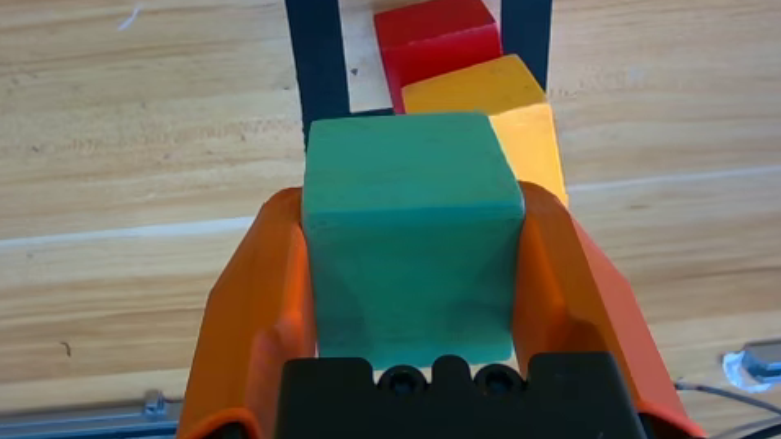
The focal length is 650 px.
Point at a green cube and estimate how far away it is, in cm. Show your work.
Location: (414, 208)
Edge pixels: (310, 245), (519, 236)
Size in the image = sqrt((519 - 310)^2 + (245 - 236)^2) = 209 px
Actual size ≈ 3.9 cm
Distance from the camera = focal length * actual size / size in the image = 650 * 3.9 / 209 = 12.1 cm
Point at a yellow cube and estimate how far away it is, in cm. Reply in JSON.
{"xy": [497, 87], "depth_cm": 19.2}
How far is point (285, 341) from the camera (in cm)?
9.9
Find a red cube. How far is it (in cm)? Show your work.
Location: (432, 38)
Edge pixels: (382, 64), (498, 35)
Size in the image = sqrt((498 - 382)^2 + (64 - 35)^2) = 120 px
Actual size ≈ 3.9 cm
Distance from the camera = focal length * actual size / size in the image = 650 * 3.9 / 120 = 21.1 cm
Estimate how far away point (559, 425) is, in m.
0.07
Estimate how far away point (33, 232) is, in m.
0.29
